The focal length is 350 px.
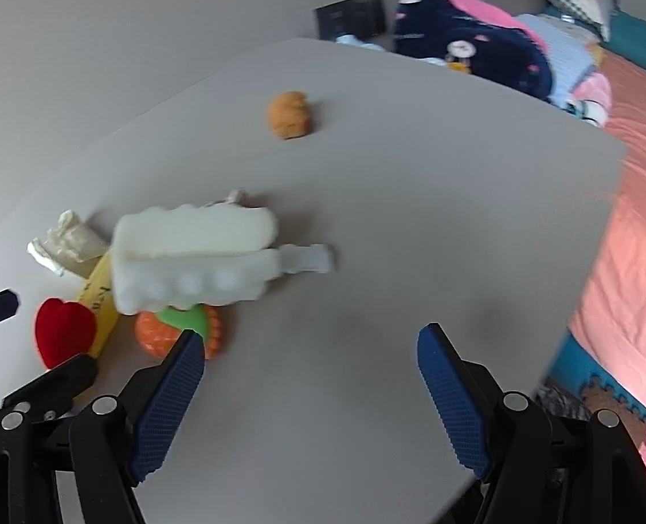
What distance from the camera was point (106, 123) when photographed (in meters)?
0.365

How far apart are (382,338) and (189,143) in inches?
10.51

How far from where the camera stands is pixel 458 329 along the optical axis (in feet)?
0.550

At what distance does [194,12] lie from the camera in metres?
0.357

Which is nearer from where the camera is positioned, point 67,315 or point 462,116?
point 67,315

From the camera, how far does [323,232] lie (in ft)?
0.718

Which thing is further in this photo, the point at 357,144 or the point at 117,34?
the point at 117,34

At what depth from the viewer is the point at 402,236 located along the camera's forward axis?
208 mm

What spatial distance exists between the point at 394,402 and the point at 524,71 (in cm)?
51.8

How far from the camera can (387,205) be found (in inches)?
8.87

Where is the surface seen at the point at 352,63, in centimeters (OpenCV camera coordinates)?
(3.8, -24.1, 37.9)

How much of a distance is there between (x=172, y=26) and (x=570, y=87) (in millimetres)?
818

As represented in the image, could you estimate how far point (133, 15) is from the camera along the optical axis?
0.305 metres

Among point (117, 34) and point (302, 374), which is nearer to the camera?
point (302, 374)

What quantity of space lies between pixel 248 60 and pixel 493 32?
1.317 ft

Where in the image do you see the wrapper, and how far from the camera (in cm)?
(73, 242), 22.4 cm

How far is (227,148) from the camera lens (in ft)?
0.978

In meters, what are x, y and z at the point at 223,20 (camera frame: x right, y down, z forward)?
(-0.137, -0.335, 0.390)
